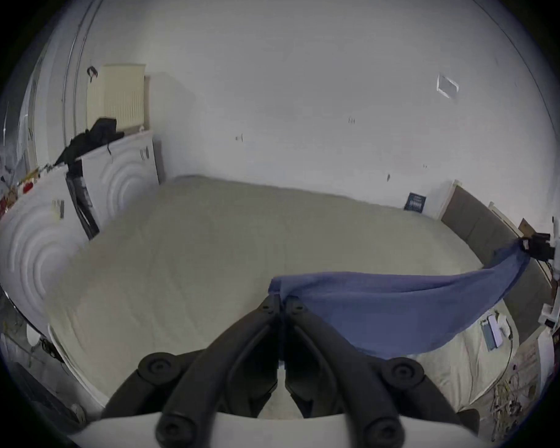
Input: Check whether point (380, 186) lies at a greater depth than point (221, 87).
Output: Yes
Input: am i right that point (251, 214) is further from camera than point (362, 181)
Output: No
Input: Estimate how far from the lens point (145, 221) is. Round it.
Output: Roughly 59 cm
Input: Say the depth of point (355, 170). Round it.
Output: Roughly 98 cm
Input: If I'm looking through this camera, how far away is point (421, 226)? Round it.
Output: Roughly 83 cm
